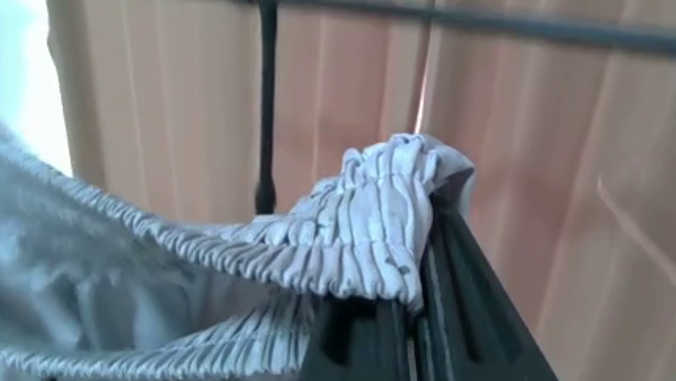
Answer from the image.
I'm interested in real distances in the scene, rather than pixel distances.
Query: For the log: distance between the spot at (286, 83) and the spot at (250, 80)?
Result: That's roughly 99 mm.
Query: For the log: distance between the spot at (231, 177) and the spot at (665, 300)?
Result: That's roughly 923 mm.
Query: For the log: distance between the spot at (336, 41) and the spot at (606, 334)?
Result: That's roughly 696 mm.
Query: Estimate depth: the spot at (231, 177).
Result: The depth is 1236 mm.
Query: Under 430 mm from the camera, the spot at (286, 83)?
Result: nope
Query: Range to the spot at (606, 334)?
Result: Roughly 813 mm from the viewpoint.
